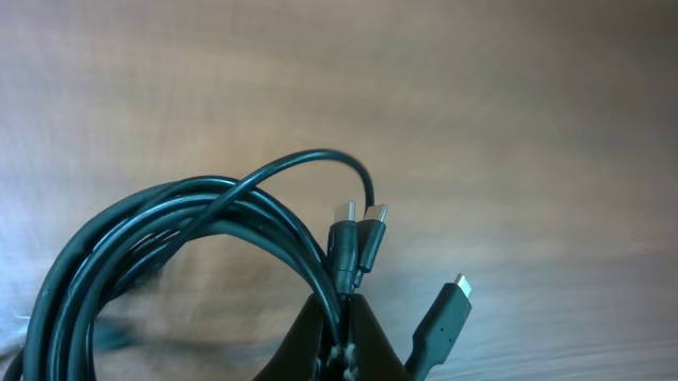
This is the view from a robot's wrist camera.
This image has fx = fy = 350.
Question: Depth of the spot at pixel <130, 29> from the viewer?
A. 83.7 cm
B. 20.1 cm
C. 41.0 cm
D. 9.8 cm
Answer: B

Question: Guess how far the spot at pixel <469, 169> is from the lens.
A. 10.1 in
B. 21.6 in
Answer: A

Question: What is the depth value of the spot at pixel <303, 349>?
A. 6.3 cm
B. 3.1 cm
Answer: A

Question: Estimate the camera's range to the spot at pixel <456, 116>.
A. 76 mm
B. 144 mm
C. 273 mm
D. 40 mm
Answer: C

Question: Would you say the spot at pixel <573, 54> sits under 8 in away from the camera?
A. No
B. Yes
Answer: A

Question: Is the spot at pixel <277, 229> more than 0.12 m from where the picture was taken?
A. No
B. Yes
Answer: A

